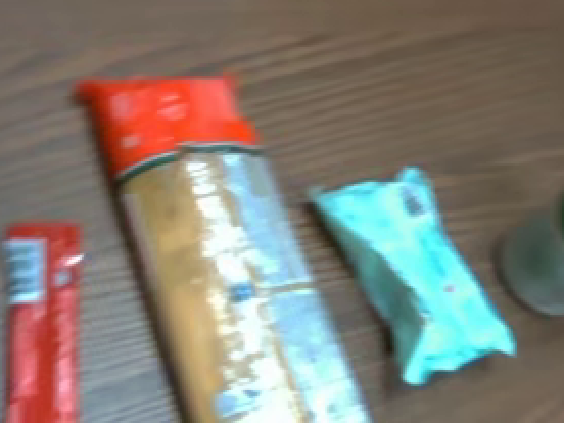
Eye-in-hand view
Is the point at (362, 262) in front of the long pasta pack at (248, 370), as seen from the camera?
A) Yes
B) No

B)

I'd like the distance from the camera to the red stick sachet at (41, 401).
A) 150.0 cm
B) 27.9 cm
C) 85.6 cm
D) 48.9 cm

B)

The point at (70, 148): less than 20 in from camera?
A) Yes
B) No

A)

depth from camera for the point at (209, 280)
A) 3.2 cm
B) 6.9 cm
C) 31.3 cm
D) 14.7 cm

C)

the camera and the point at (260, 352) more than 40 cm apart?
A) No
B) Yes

A)

